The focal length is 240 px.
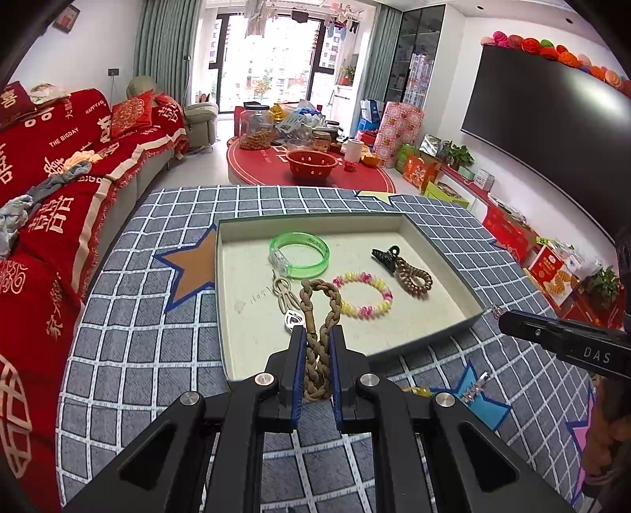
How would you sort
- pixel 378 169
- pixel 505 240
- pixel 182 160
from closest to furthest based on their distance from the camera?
pixel 378 169 → pixel 505 240 → pixel 182 160

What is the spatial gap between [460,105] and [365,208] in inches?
100.72

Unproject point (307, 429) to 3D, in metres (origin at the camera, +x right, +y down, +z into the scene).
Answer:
(-0.009, 0.126, 0.163)

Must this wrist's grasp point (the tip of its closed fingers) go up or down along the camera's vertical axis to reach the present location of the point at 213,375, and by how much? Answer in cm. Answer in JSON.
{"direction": "down", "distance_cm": 5.6}

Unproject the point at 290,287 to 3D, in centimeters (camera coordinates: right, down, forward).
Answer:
(-3.0, 1.9, 26.4)

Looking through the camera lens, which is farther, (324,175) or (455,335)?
(324,175)

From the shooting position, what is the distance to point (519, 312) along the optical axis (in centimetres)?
14.1

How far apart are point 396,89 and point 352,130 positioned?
2.925 feet

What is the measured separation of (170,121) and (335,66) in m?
3.603

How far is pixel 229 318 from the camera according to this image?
0.742ft

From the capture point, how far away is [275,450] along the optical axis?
5.78 inches

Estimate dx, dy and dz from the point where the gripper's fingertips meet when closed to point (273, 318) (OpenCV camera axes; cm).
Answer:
(-4.4, 1.3, 10.4)

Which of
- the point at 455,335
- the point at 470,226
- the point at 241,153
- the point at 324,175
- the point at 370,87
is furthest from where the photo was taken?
the point at 370,87

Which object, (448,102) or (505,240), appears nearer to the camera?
(505,240)

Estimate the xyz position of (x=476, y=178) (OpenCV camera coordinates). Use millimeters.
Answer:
(1468, -845, 1791)

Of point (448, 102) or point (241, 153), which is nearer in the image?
point (241, 153)

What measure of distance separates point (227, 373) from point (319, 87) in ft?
16.425

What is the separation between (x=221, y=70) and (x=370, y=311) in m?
4.825

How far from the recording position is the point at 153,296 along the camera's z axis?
0.749 ft

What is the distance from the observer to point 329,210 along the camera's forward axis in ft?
1.352

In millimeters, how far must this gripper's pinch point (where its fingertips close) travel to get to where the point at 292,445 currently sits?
104

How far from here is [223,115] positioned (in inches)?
136.87

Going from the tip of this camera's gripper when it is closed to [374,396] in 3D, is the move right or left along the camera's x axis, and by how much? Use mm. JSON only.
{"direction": "right", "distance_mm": 18}

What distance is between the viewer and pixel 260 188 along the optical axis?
442 millimetres

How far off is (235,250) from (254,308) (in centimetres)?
9.6

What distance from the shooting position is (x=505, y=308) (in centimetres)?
30.1

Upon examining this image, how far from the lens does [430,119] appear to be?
2.142 m
